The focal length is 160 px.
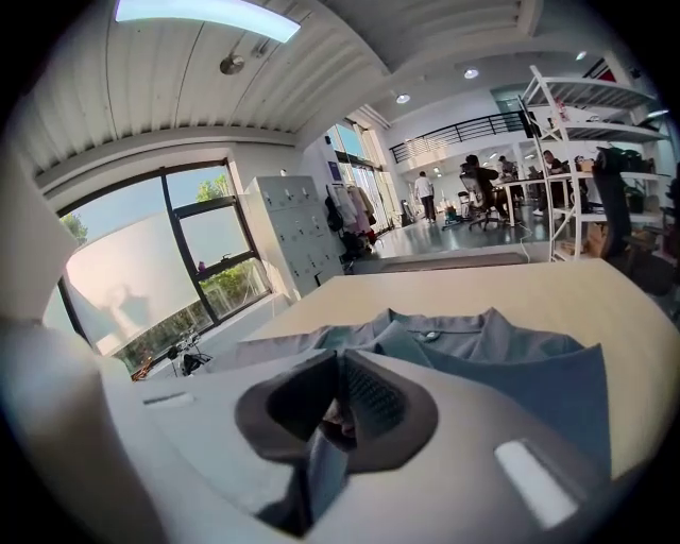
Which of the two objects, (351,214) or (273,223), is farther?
(351,214)

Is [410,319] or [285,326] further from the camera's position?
[285,326]

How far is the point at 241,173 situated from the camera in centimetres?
175.3

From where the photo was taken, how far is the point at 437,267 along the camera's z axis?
6.493ft

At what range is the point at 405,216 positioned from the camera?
5.53 meters

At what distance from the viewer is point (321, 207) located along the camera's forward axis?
224.4 cm

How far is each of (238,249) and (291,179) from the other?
3.973ft

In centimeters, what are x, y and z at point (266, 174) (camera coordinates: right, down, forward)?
(-113.0, -144.4, 202.8)

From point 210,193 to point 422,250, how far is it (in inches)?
128.77

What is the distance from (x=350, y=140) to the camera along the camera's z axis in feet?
13.97

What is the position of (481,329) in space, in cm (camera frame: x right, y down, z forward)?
(22.5, 9.4, 20.0)

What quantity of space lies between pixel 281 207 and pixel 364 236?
1.90m

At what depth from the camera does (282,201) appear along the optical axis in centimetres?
176.0

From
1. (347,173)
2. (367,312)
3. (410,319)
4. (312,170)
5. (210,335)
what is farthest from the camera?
(347,173)

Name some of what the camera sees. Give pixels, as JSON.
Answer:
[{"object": "windows", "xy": [203, 267]}, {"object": "ceiling strip light", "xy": [203, 13]}]

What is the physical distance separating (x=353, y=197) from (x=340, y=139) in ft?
8.53

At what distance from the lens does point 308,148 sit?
8.768 ft

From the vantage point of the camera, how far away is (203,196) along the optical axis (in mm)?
1630
